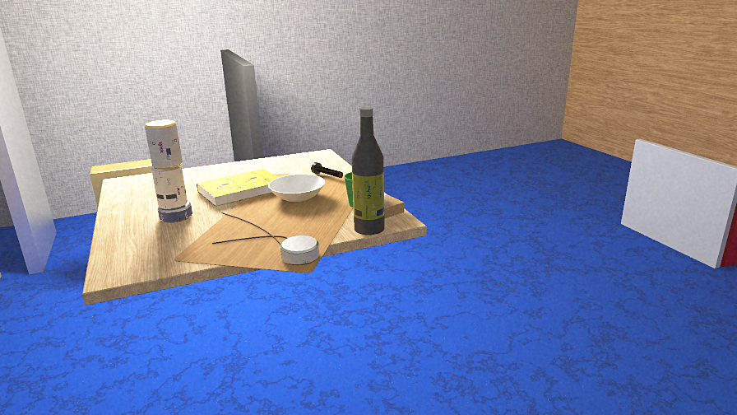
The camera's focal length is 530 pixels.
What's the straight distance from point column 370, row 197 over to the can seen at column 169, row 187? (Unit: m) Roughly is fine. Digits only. 0.5
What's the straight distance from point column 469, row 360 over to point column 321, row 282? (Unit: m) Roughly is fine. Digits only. 1.0
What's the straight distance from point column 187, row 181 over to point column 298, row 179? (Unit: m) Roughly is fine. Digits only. 0.4
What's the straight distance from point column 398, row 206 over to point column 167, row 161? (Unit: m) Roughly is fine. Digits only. 0.6
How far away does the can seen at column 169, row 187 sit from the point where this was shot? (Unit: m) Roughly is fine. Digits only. 1.3
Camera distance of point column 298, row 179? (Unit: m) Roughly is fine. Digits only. 1.6
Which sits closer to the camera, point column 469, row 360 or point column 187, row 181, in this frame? point column 187, row 181
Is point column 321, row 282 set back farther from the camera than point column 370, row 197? Yep.
